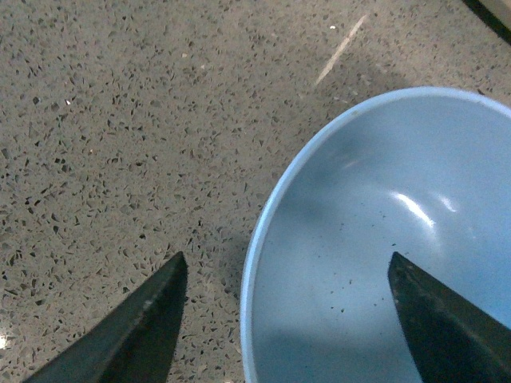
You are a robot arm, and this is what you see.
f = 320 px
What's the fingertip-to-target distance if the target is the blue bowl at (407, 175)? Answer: The gap is 3.0 inches.
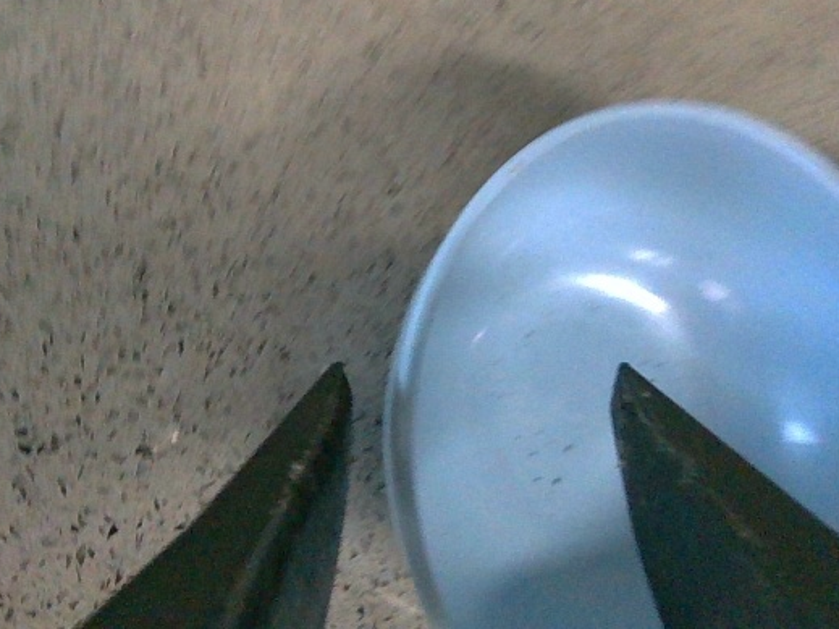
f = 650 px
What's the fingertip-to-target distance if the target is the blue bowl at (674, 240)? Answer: The gap is 3.3 inches.
